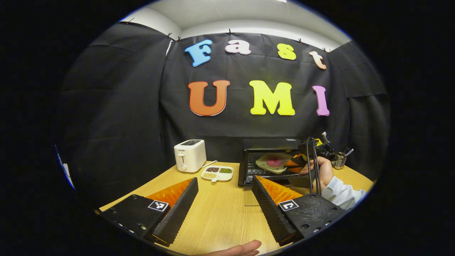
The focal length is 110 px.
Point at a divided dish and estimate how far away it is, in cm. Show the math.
Position in the image: (217, 173)
Endpoints: (201, 173), (233, 174)
Size in the image = √((233 - 201)² + (174 - 173)²) = 32 px
Physical size ≈ 14.9 cm
Distance from the camera = focal length × physical size / size in the image = 110 × 14.9 / 32 = 51.2 cm
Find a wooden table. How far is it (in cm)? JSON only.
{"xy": [220, 213], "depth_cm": 25.6}
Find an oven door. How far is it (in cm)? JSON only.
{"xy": [250, 196], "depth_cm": 34.3}
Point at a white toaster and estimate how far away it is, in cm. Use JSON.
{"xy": [190, 155], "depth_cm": 50.6}
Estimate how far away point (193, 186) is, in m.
0.124
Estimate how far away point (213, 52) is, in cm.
73.2
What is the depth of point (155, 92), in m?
0.645
